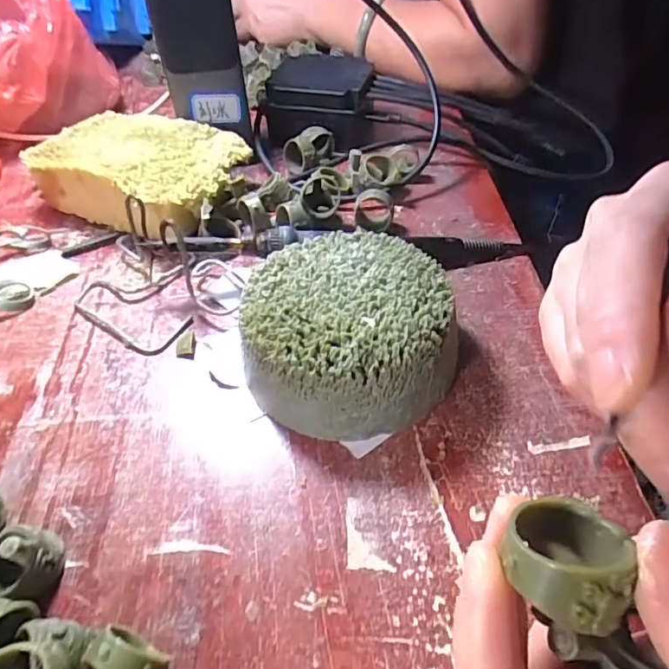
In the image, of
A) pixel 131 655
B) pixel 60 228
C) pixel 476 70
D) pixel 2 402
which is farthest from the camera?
pixel 476 70

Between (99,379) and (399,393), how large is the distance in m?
0.159

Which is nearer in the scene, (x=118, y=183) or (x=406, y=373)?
(x=406, y=373)

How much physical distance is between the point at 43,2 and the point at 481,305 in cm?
38.2

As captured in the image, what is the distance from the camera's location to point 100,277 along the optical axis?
0.330 m

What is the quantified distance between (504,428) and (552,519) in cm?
12.7

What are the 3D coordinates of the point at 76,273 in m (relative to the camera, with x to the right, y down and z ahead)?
(-0.164, -0.039, 0.330)

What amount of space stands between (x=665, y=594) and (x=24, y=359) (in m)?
0.300

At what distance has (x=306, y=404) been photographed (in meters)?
0.226

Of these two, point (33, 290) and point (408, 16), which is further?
point (408, 16)

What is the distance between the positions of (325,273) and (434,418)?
0.088m

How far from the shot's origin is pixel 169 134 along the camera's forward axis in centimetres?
35.7

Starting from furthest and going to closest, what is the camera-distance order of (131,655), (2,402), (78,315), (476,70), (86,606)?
(476,70), (78,315), (2,402), (86,606), (131,655)

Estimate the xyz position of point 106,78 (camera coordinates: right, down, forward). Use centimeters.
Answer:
(-20.4, -23.0, 46.2)

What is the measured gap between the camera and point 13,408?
260 millimetres

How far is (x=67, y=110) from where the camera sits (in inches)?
17.84

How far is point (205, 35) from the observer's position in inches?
13.20

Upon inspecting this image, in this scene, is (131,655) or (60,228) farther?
(60,228)

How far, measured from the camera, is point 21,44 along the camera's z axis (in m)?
0.379

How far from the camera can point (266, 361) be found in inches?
8.86

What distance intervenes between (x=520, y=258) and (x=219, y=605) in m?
0.253

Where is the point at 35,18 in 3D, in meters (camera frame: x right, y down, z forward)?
(-0.215, -0.229, 0.373)

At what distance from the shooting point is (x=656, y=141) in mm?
573
